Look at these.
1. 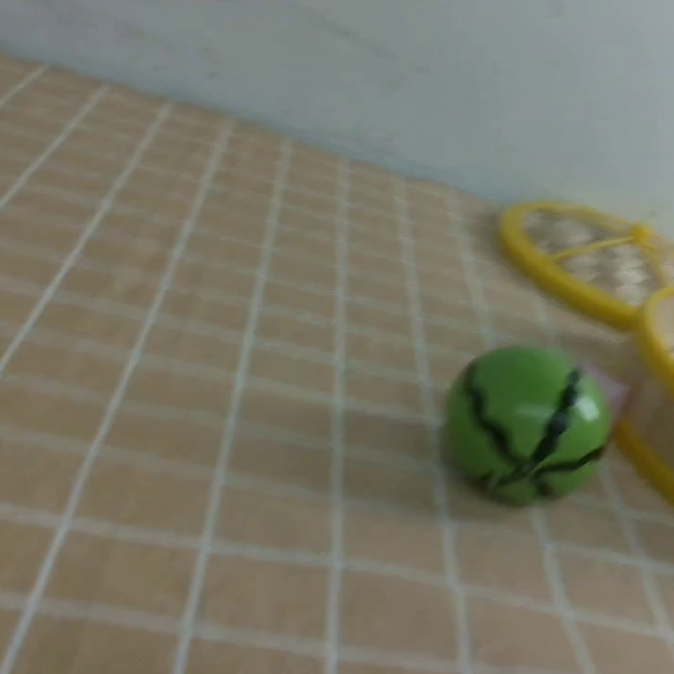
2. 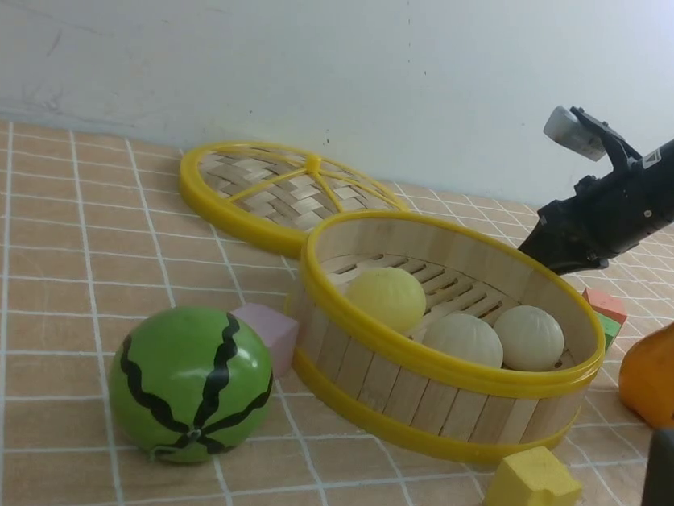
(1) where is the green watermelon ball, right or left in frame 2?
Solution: left
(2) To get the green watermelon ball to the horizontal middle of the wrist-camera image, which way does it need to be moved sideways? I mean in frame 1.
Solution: left
